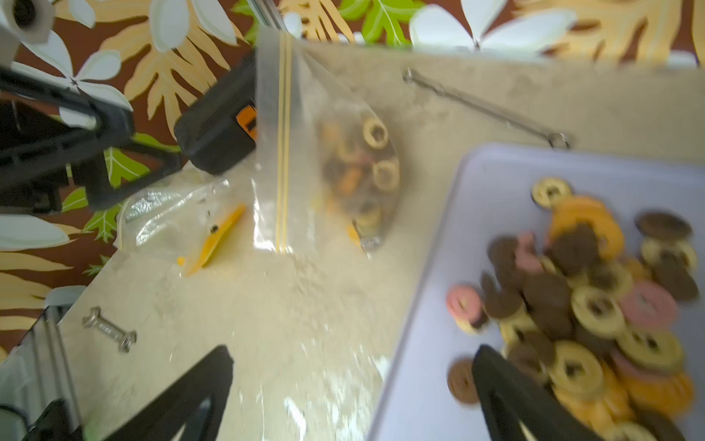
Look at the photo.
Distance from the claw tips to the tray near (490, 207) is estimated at 23 centimetres.
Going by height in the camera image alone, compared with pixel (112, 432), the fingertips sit higher.
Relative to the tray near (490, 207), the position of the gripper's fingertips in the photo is lower.
